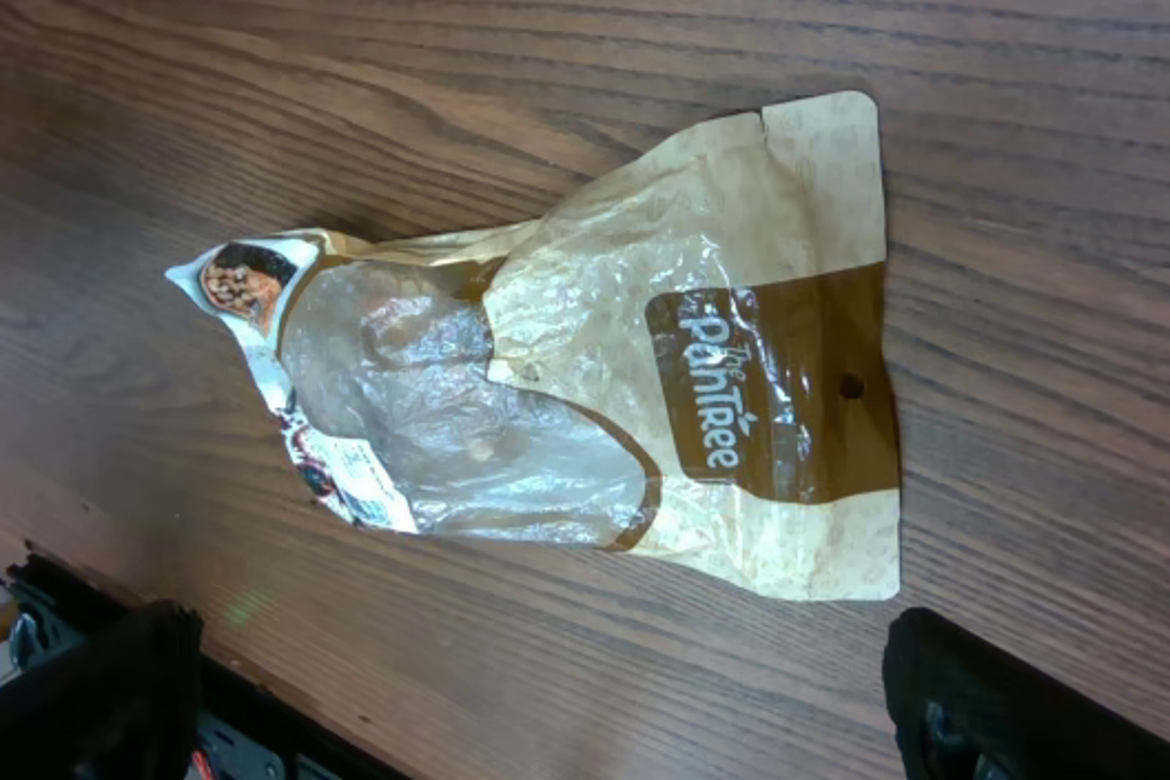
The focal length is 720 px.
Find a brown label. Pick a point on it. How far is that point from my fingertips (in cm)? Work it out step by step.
Where the fingertips would meet: pixel (557, 641), depth ≈ 9.5 cm
Brown label: pixel (774, 380), depth ≈ 19.8 cm
Ahead = object depth - fingertip depth = 19.8 - 9.5 = 10.3 cm
Right of the fingertips ≈ 6.0 cm
Down from the fingertips ≈ -3.4 cm
Total distance = √(ahead² + right² + down²) = √(10.3² + 6.0² + (-3.4)²) = 12.4 cm
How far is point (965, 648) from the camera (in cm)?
7.9
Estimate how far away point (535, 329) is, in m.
0.205
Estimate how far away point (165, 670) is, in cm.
8.8
